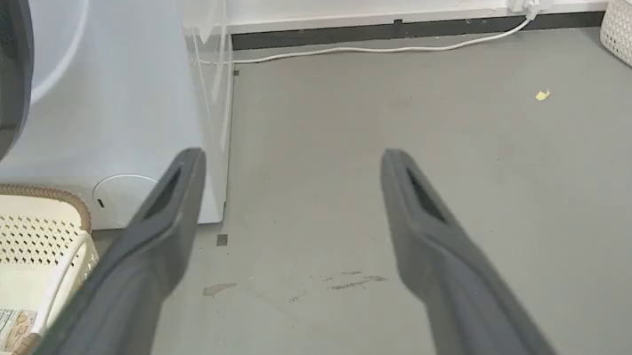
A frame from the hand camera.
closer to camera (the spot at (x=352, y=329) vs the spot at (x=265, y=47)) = The spot at (x=352, y=329).
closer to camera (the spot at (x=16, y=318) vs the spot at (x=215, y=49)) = The spot at (x=16, y=318).
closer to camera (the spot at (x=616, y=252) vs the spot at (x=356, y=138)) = The spot at (x=616, y=252).
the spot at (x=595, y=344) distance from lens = 22.2 in.
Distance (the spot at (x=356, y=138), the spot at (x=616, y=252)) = 16.9 in.
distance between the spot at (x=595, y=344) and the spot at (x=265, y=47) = 33.0 in.
